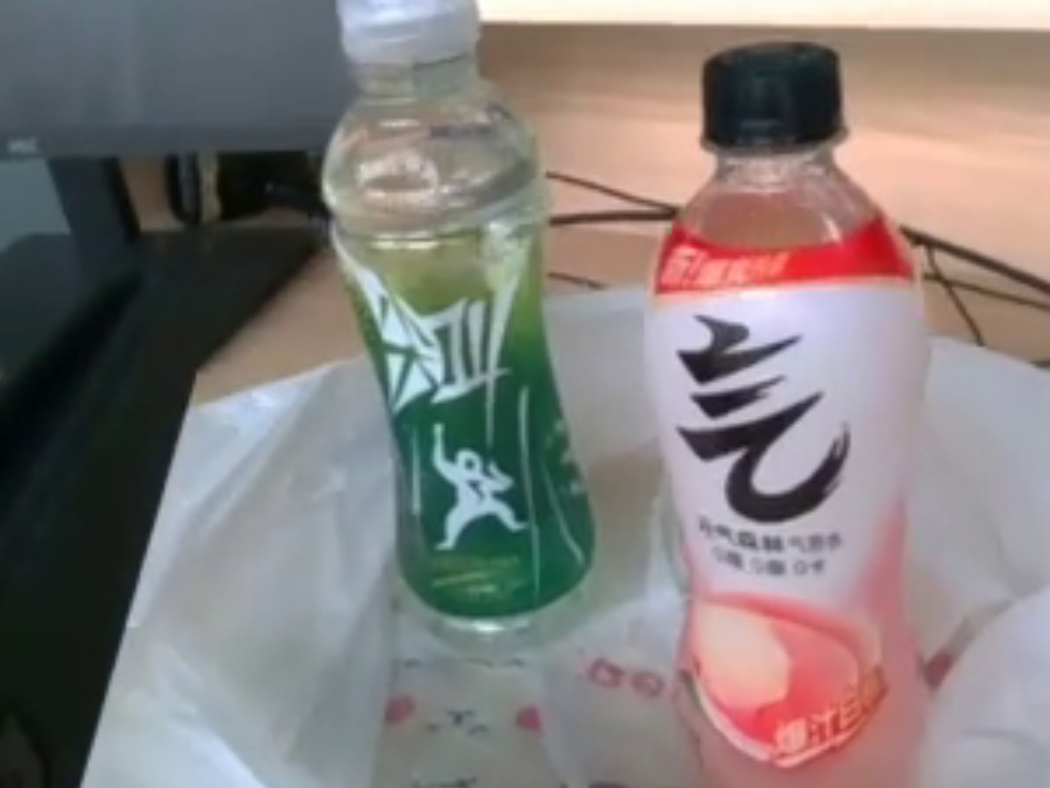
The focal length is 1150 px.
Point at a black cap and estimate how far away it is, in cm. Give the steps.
Location: (771, 78)
Edges: (705, 96), (841, 96)
Span in the image = 841 − 705 = 136 px
True span ≈ 2.8 cm
Depth = focal length × true span / span in the image = 1150 × 2.8 / 136 = 23.7 cm
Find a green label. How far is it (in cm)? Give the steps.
Location: (491, 495)
Edges: (395, 434), (556, 402)
Span in the image = √((556 − 395)² + (434 − 402)²) = 164 px
True span ≈ 5.2 cm
Depth = focal length × true span / span in the image = 1150 × 5.2 / 164 = 36.5 cm
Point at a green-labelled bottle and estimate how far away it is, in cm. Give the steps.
Location: (435, 194)
Edges: (353, 305), (539, 268)
Span in the image = √((539 − 353)² + (305 − 268)²) = 190 px
True span ≈ 5.8 cm
Depth = focal length × true span / span in the image = 1150 × 5.8 / 190 = 35.1 cm
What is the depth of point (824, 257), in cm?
24.0
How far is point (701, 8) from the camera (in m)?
0.520
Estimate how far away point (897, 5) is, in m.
0.474
